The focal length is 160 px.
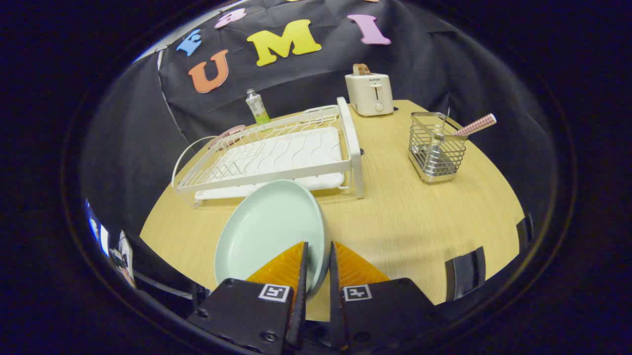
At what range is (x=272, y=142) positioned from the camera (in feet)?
1.463

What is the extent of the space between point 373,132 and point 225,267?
0.472 metres

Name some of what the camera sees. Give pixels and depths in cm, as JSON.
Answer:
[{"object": "rack", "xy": [276, 152], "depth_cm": 39.4}]

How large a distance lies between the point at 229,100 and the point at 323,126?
2.183ft

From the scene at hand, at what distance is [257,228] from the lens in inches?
7.91

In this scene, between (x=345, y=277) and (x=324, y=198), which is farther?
(x=324, y=198)

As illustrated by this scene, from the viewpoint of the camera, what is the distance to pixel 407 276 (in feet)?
0.390

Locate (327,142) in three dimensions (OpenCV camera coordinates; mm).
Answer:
(16, -108, 380)

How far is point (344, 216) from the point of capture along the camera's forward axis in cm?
20.9

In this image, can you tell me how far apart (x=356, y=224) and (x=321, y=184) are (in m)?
0.084

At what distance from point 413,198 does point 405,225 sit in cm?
5.7

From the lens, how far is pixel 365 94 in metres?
0.408

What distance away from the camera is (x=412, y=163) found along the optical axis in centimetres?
27.5

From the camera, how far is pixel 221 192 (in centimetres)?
27.6

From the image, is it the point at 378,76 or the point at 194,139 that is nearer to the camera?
the point at 378,76

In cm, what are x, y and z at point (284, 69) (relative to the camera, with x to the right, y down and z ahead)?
(-18.4, -65.5, 59.4)

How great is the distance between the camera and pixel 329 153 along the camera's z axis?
13.40 inches
